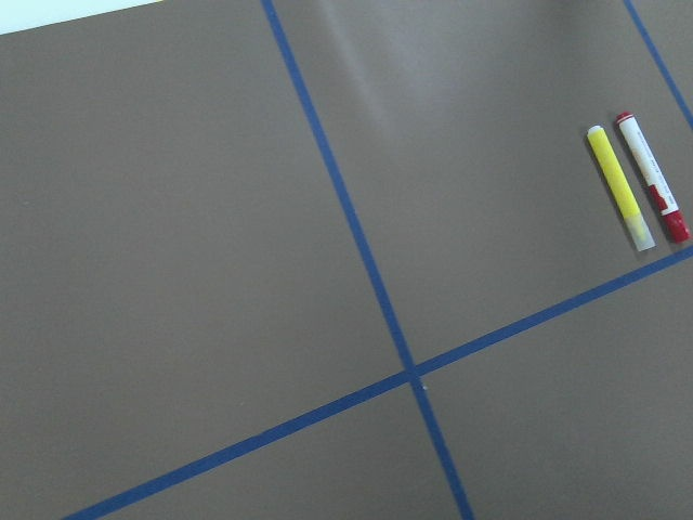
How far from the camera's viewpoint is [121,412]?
1.190ft

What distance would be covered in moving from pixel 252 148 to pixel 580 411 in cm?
36.8

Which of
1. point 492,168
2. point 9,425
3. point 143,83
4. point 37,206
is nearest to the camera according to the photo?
point 9,425

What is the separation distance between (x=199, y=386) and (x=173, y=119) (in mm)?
214

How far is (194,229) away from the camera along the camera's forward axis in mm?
397

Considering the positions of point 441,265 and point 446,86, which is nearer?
point 441,265

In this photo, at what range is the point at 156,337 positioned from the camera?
0.377 meters

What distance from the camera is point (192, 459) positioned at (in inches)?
14.49

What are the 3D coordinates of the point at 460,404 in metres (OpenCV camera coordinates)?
(0.096, 0.120, 0.423)

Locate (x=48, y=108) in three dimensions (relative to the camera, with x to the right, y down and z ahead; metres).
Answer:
(-0.232, -0.119, 0.389)

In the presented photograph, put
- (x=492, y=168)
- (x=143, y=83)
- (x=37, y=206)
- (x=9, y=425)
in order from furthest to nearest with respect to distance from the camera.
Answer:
(x=492, y=168)
(x=143, y=83)
(x=37, y=206)
(x=9, y=425)

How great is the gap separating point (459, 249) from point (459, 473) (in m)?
0.187

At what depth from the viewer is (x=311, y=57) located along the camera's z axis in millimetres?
448

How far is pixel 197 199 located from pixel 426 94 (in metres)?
0.230

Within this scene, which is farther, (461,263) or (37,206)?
(461,263)

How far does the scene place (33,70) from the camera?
0.391 m

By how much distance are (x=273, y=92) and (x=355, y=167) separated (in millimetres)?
95

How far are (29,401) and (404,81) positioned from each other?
399mm

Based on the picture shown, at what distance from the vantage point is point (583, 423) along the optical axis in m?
0.447

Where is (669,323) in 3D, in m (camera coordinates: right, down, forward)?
(0.315, 0.060, 0.488)

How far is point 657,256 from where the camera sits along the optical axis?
497 mm

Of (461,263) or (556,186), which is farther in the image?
(556,186)

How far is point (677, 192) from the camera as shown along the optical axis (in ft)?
1.695
